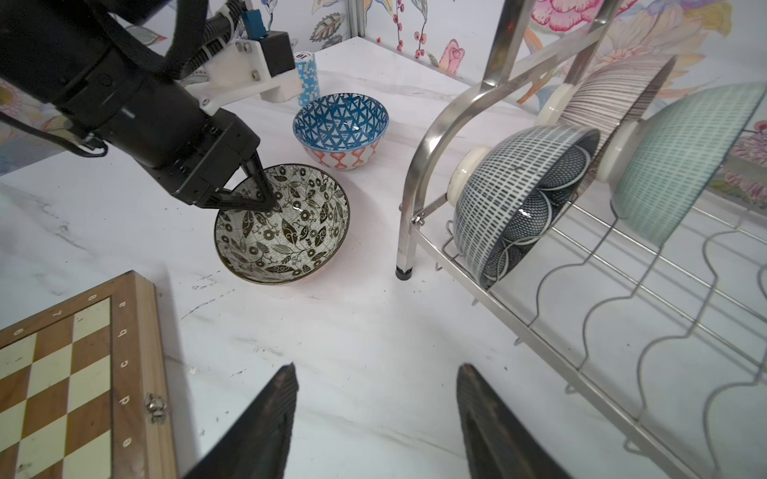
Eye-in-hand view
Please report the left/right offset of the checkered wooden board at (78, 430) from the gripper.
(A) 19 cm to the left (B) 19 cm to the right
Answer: A
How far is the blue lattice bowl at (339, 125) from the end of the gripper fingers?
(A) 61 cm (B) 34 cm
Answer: B
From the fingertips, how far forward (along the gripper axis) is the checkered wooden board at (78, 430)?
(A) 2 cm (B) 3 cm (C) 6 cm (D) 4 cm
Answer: D
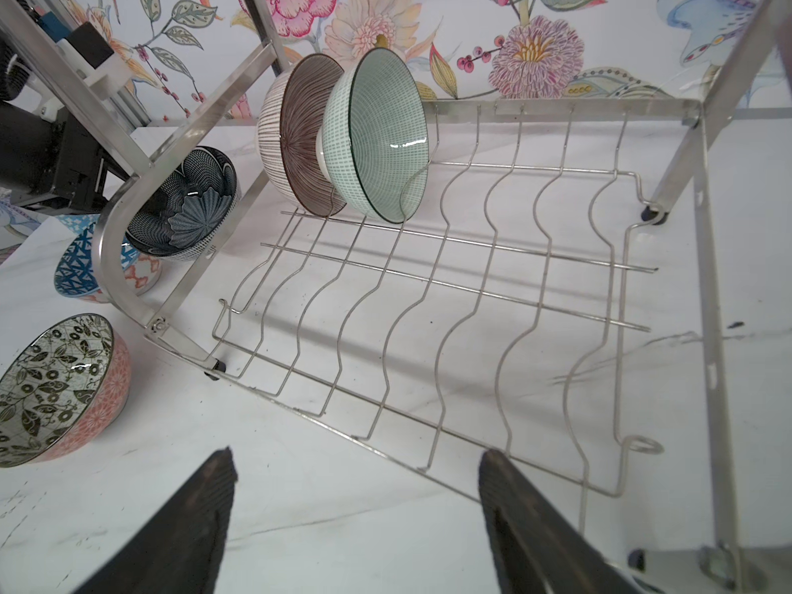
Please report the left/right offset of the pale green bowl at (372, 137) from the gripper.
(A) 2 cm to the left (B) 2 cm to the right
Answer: B
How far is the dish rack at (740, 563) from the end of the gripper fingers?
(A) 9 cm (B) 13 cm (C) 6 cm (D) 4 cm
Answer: B
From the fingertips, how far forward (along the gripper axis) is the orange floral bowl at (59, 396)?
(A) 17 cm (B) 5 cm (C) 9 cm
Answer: A
